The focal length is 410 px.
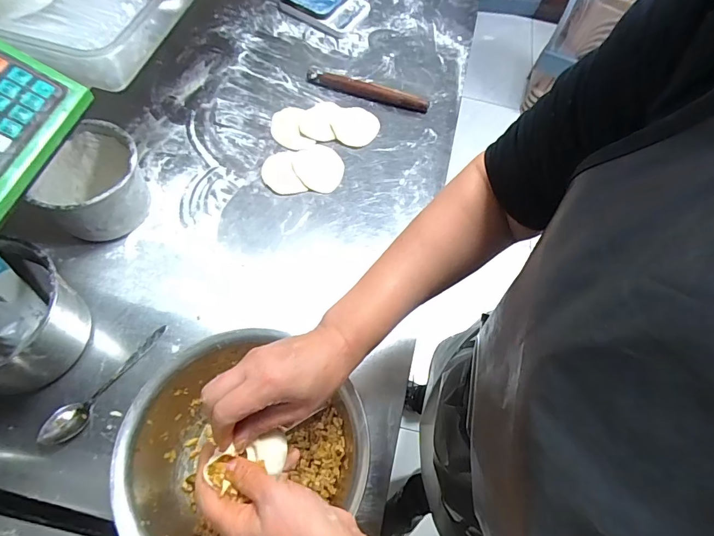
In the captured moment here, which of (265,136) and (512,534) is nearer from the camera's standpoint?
(512,534)

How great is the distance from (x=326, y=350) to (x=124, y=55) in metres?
0.399

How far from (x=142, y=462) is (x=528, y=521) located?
0.466m

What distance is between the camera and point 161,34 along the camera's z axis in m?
0.526

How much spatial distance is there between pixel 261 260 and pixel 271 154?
21.9 centimetres

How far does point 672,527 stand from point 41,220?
0.765m

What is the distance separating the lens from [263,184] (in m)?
0.736

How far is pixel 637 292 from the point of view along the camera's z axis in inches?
7.34

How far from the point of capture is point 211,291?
62.9 centimetres

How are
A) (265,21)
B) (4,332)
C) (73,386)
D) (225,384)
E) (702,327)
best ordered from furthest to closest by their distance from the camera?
(265,21) > (73,386) > (4,332) > (225,384) > (702,327)

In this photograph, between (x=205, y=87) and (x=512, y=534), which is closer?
(x=512, y=534)

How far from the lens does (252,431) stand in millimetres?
347

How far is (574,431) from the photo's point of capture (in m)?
0.204

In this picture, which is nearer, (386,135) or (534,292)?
(534,292)

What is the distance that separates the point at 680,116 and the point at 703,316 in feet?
0.295

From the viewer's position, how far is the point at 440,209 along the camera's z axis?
38.3cm

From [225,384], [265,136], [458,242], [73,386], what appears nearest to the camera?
[225,384]

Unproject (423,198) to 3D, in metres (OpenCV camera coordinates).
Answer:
(0.121, -0.126, 0.750)

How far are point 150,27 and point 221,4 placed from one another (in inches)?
20.82

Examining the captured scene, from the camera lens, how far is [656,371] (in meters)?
0.176

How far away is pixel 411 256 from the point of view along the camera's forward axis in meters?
0.378

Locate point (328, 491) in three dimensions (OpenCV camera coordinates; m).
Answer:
(-0.033, 0.260, 0.481)

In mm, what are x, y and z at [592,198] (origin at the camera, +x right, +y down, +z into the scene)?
(129, -38, 226)
